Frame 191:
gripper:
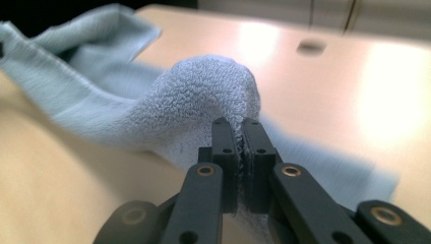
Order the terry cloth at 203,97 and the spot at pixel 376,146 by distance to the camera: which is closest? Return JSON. {"answer": "terry cloth at 203,97"}
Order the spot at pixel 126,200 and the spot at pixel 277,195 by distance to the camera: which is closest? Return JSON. {"answer": "spot at pixel 277,195"}
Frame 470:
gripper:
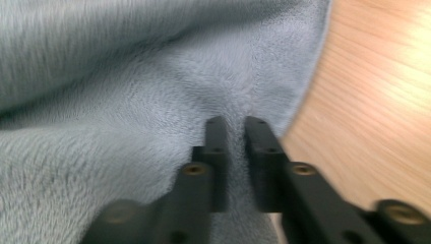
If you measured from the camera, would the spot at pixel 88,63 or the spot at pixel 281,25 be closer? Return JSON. {"answer": "spot at pixel 88,63"}
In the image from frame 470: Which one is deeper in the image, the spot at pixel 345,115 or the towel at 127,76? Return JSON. {"answer": "towel at 127,76"}
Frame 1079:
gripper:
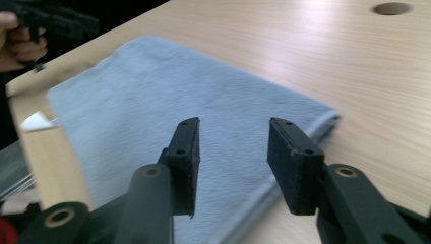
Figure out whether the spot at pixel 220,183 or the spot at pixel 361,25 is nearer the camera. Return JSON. {"answer": "spot at pixel 220,183"}
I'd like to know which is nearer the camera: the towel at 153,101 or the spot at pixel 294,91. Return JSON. {"answer": "spot at pixel 294,91"}
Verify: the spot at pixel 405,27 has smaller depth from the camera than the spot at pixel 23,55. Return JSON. {"answer": true}
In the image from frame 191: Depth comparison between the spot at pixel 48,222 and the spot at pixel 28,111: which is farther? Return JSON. {"answer": "spot at pixel 28,111"}
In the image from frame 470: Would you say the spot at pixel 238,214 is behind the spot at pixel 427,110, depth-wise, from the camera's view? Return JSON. {"answer": false}
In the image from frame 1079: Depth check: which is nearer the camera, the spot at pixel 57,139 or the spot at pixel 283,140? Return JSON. {"answer": "spot at pixel 283,140"}
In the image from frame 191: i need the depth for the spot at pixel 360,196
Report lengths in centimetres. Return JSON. {"answer_cm": 20.1}
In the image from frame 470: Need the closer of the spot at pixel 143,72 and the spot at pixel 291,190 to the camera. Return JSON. {"answer": "spot at pixel 291,190"}
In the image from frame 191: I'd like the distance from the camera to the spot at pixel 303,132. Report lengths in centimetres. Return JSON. {"answer_cm": 26.6}
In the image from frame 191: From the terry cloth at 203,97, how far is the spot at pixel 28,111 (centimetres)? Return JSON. {"answer_cm": 37.1}
